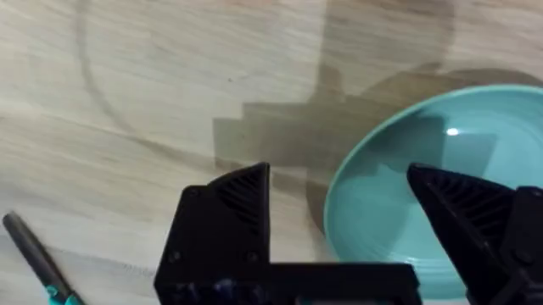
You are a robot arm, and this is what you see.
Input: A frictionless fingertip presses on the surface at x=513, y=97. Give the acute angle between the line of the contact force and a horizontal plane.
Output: 47°
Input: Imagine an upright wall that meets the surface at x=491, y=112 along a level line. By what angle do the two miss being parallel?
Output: 67°
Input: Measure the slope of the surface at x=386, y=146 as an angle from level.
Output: 13°
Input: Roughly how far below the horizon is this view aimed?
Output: 62°
